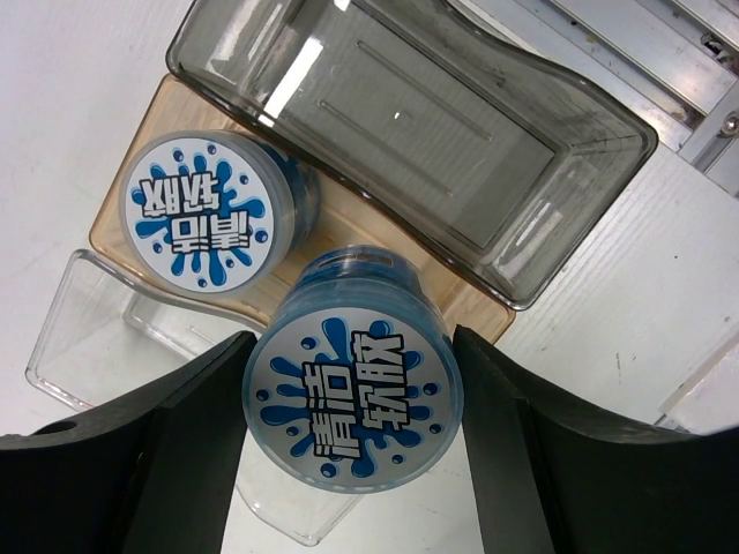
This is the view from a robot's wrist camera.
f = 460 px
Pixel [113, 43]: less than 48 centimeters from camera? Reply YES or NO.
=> YES
